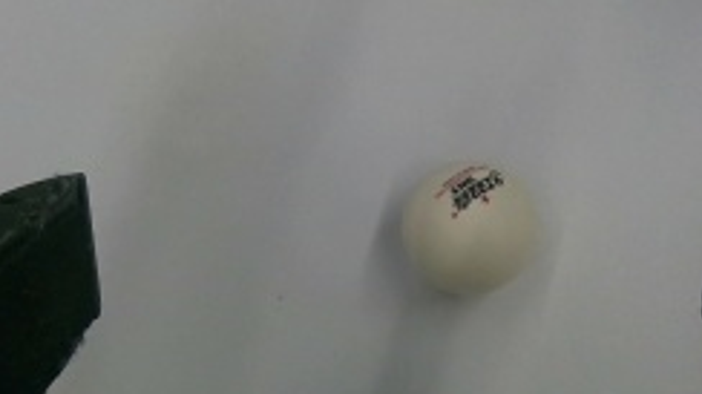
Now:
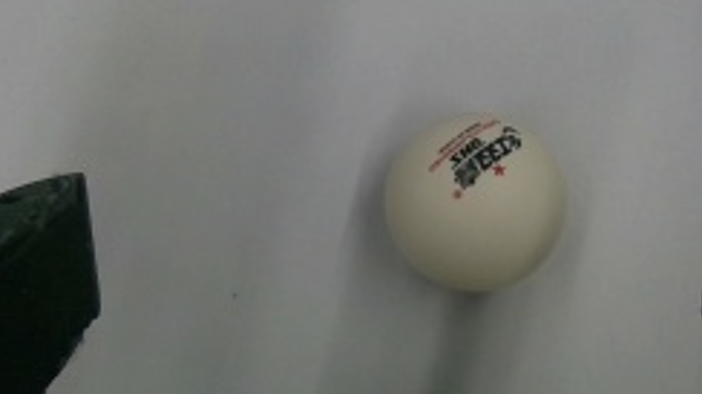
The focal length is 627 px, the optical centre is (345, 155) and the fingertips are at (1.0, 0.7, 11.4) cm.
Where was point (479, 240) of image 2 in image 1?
[471, 250]
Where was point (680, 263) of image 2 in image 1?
[639, 273]
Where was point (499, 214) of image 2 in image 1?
[486, 231]
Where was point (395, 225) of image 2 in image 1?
[408, 242]
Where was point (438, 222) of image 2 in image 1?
[440, 237]
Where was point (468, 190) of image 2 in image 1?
[462, 212]
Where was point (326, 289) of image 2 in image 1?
[350, 296]
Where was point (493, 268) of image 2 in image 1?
[482, 273]
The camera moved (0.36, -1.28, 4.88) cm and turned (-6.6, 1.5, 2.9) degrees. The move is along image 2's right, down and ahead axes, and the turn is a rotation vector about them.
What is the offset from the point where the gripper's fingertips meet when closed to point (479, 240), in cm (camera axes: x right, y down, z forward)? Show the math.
Match in image 1: (471, 250)
Lens distortion: small
With the camera's turn undone = (471, 250) rotated by (6.6, -1.5, -2.9) degrees = (456, 171)
Shift in y = 171 - 240 = -69 px
Pixels from centre = 171 - 155 = 16 px
Depth = (focal length * move down - pixels from centre * move ahead) / shift = (627 * (-1.28) - 16 * 4.88) / (-69) = (-802.56 - 78.08) / (-69) = -880.64 / (-69) = 12.8 cm
Right of the camera = (x - centre x) * depth / focal length = (479 - 345) * 12.8 / 627 = 2.7 cm
Down from the camera = (y - centre y) * depth / focal length = (240 - 155) * 12.8 / 627 = 1.7 cm
From the fingertips = (right, down, depth) - fingertips = (2.7, 1.7, 12.8) - (1.0, 0.7, 11.4) = (1.7, 1.0, 1.4) cm
Between the fingers? maybe
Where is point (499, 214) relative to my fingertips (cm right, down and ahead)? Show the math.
Match in image 1: (486, 231)
Lens distortion: small
With the camera's turn undone = (486, 231) rotated by (6.6, -1.5, -2.9) degrees = (470, 152)
Shift in y = 152 - 214 = -62 px
Pixels from centre = 152 - 155 = -3 px
Depth = (focal length * move down - pixels from centre * move ahead) / shift = (627 * (-1.28) - (-3) * 4.88) / (-62) = (-802.56 - (-14.64)) / (-62) = -787.92 / (-62) = 12.7 cm
Right of the camera = (x - centre x) * depth / focal length = (499 - 345) * 12.7 / 627 = 3.1 cm
Down from the camera = (y - centre y) * depth / focal length = (214 - 155) * 12.7 / 627 = 1.2 cm
From the fingertips = (right, down, depth) - fingertips = (3.1, 1.2, 12.7) - (1.0, 0.7, 11.4) = (2.1, 0.5, 1.3) cm
Between the fingers? maybe
